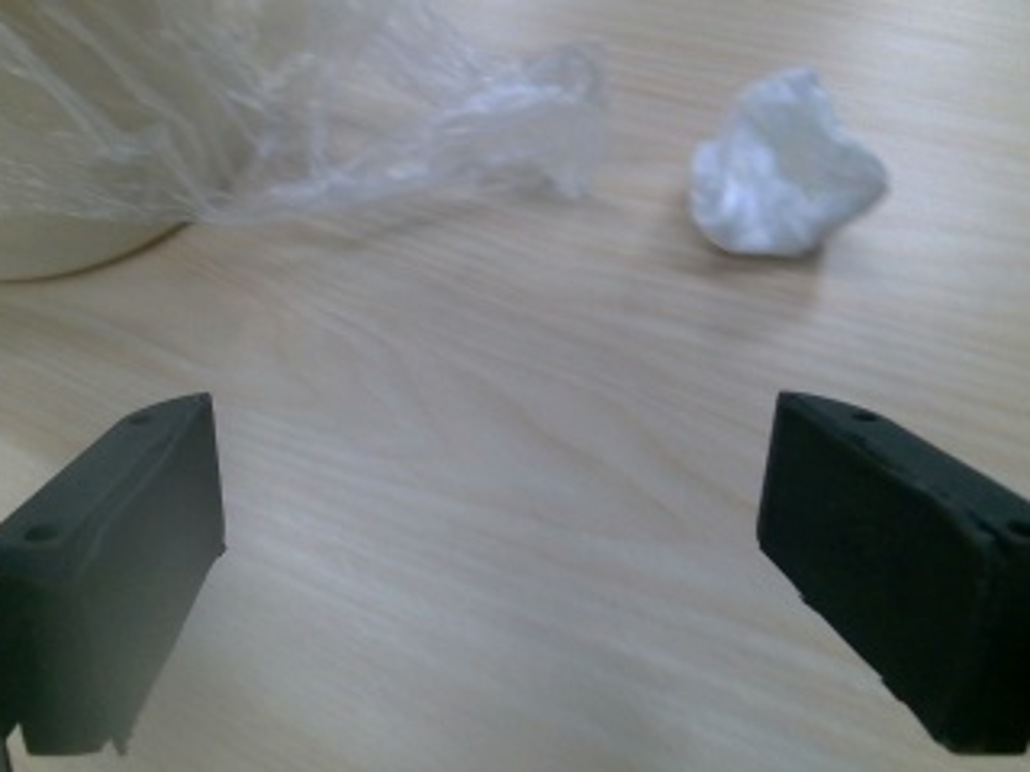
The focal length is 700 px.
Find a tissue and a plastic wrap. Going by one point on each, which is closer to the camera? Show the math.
Tissue: at (790, 178), depth ≈ 19.8 cm
Plastic wrap: at (143, 110), depth ≈ 17.6 cm
Compare the depths: 17.6 < 19.8
Answer: plastic wrap
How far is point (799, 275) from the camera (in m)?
0.206
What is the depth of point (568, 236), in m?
0.219
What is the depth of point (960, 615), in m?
0.067
